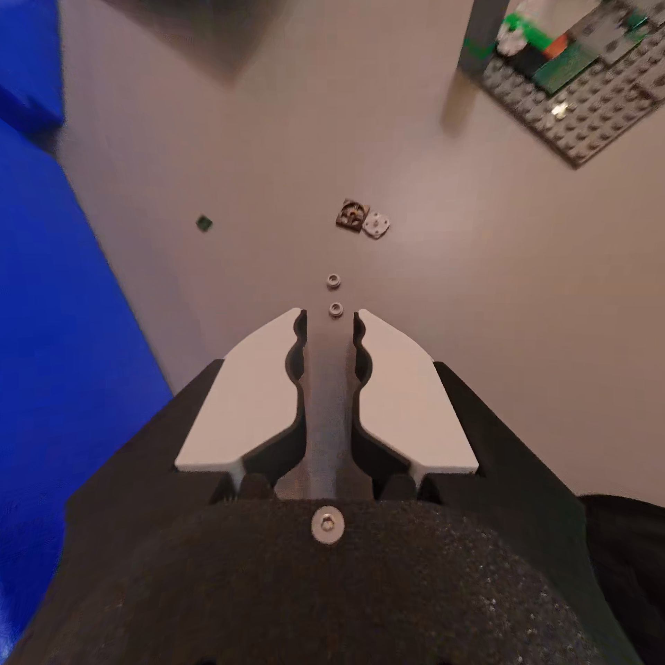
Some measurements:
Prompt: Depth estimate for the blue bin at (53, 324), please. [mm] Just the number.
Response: 118

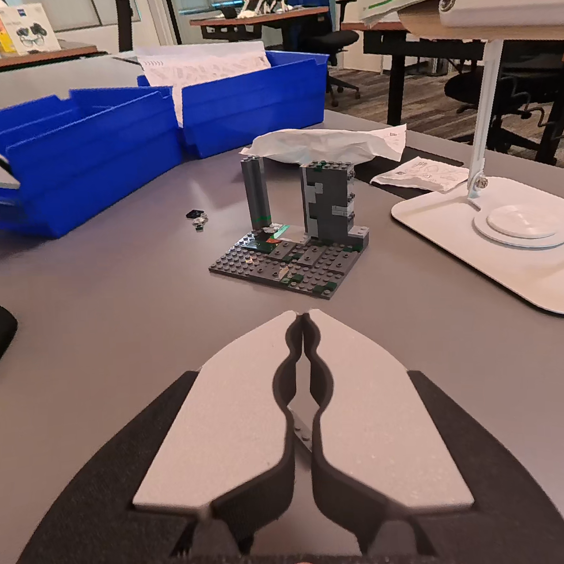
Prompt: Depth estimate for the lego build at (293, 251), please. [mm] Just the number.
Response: 359

